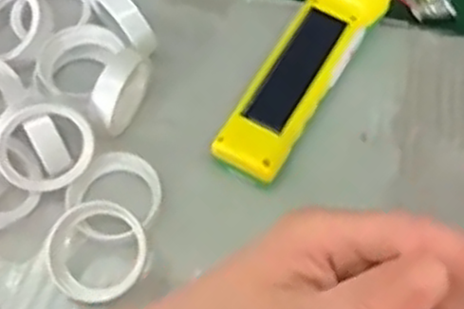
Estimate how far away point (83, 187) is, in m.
0.417
